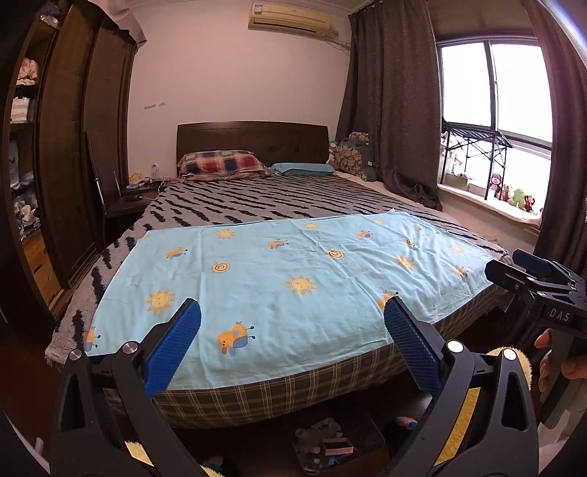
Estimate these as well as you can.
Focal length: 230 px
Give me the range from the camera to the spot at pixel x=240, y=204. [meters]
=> 1.044 meters
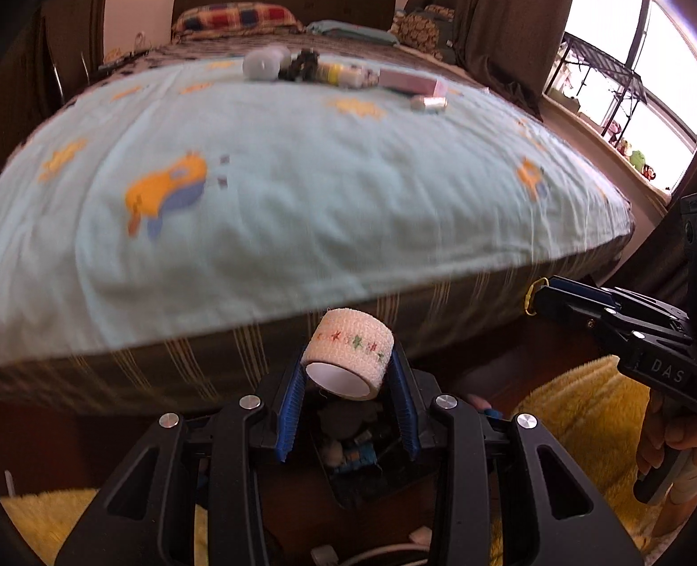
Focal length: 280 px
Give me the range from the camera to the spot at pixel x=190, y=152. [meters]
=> 0.132 meters
